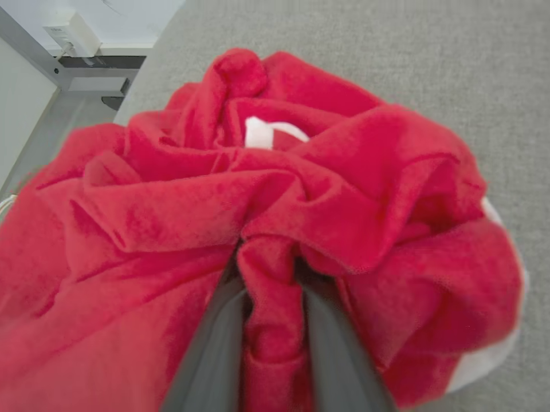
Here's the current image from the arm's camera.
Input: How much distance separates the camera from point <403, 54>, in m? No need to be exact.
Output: Maybe 0.14 meters.
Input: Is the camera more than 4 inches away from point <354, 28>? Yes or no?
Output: yes
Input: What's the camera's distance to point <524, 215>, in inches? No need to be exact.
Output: The depth is 4 inches.
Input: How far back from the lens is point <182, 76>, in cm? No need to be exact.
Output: Roughly 19 centimeters from the viewpoint.
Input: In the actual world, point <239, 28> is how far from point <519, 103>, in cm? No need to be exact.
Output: About 18 centimeters, straight-line.
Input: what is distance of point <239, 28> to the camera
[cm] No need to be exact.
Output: That's 20 centimeters.
